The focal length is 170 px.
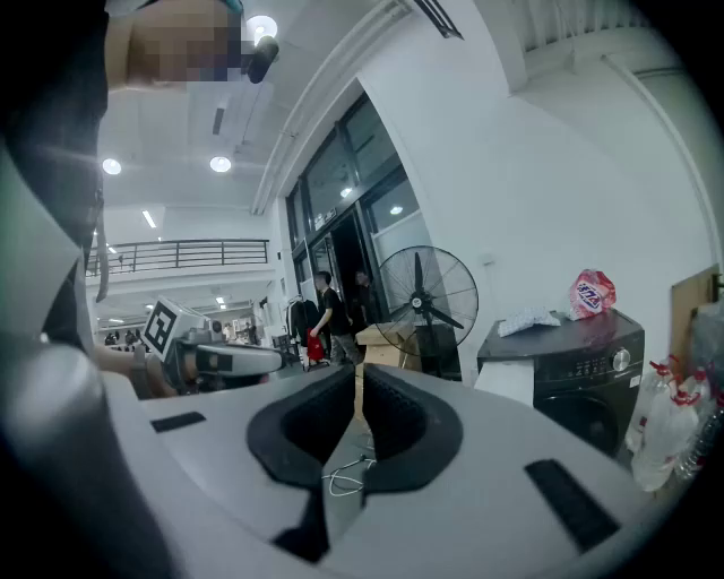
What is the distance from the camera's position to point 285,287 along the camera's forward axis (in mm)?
4013

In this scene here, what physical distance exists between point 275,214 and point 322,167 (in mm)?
2104

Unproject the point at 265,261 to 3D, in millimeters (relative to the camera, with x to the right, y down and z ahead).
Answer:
(-2928, -731, 4758)

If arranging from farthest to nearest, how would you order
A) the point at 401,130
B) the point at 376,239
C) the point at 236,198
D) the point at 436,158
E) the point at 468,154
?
the point at 236,198 → the point at 376,239 → the point at 401,130 → the point at 436,158 → the point at 468,154

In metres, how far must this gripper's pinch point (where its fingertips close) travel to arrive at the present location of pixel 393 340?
1.514

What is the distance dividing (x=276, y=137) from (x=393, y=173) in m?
3.309

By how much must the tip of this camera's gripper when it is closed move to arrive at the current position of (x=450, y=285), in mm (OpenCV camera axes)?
(606, -55, 962)

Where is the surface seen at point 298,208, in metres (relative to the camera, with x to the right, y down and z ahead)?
(-1.625, -1.979, 4.000)

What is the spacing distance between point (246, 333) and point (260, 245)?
103.28 inches

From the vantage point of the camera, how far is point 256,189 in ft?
13.900

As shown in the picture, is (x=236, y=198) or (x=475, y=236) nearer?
(x=475, y=236)

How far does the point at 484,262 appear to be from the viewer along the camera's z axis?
1.074 metres

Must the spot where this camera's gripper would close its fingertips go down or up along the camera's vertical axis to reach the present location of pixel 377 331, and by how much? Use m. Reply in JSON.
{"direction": "down", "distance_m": 0.411}

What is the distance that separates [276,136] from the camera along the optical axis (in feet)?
9.568

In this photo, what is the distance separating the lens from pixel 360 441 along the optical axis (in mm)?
1034

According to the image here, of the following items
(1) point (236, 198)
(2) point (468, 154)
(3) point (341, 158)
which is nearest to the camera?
(2) point (468, 154)

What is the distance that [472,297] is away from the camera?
3.169 ft

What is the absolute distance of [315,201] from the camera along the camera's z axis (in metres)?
3.453

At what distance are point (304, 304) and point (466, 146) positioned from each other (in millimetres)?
3318

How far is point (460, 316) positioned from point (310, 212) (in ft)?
12.068

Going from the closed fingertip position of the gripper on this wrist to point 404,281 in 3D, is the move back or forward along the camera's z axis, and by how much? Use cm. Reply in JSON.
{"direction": "forward", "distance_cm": 114.4}

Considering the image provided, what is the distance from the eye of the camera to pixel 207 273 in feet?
12.128

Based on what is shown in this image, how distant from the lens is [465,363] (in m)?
1.219

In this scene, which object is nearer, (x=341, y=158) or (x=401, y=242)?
(x=401, y=242)

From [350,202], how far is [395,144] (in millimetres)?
1112

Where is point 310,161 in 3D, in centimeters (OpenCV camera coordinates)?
(-123.6, -302.4, 350.1)
